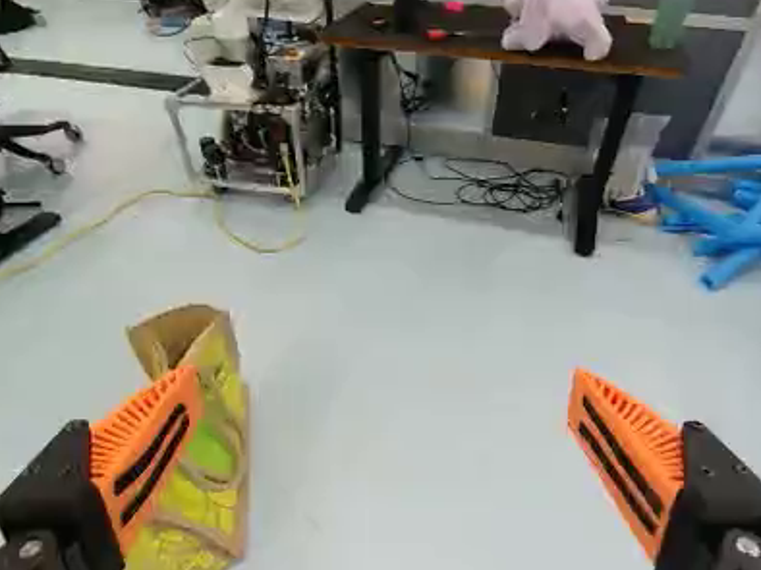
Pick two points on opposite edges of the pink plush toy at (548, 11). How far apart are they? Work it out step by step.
Actual size ≈ 26.6 cm
Edges: (503, 5), (603, 19)
Size in the image = √((603 − 503)² + (19 − 5)²) = 101 px
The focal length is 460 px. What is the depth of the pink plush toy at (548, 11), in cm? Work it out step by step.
Depth = focal length × actual size / size in the image = 460 × 26.6 / 101 = 121.1 cm
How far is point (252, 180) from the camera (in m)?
1.847
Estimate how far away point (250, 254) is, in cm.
163.3
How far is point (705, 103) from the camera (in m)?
1.734
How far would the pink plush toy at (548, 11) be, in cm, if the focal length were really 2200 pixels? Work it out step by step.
Depth = focal length × actual size / size in the image = 2200 × 26.6 / 101 = 579.4 cm
